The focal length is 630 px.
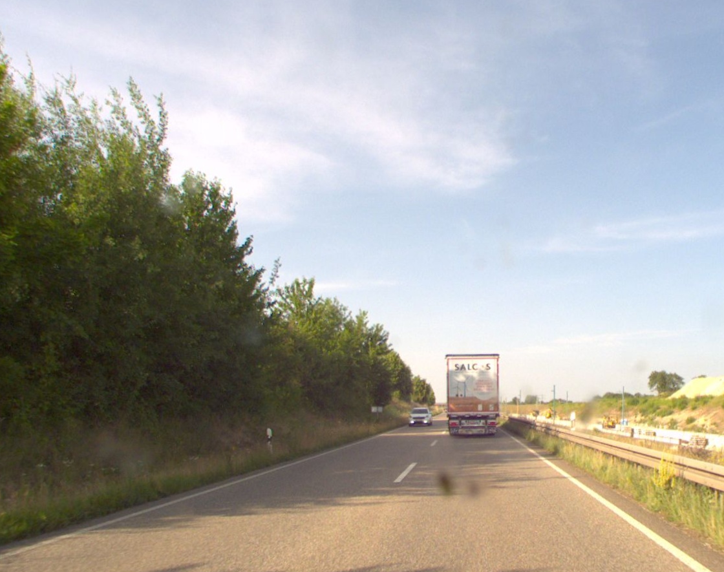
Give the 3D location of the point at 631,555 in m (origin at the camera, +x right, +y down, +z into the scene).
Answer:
(2.72, 2.65, 5.64)

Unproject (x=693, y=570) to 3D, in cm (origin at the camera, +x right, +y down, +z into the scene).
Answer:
(300, 251, 497)

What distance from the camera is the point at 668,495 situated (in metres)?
8.07

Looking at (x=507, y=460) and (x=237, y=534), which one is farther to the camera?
(x=507, y=460)

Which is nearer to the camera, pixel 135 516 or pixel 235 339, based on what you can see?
pixel 135 516

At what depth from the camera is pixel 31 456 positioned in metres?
14.1

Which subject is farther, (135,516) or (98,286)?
(98,286)

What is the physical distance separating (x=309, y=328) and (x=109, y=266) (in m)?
29.8

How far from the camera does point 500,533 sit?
7.12 m

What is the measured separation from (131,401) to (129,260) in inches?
174

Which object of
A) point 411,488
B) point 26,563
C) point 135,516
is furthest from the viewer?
point 411,488

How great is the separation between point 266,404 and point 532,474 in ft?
63.6

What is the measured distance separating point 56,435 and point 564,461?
12.6 metres

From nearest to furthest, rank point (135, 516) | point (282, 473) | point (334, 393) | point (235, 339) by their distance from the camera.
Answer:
point (135, 516) → point (282, 473) → point (235, 339) → point (334, 393)

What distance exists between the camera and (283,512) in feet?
30.8

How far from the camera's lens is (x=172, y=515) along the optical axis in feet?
31.6

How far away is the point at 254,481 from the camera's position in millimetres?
14027

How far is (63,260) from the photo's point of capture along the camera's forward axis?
1580cm

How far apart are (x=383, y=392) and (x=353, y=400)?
18207mm

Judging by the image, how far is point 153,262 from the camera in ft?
63.4

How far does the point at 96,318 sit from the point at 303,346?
84.0 feet

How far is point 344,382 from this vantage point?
48.1m

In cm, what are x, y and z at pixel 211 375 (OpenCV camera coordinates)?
(-517, 323, 2325)
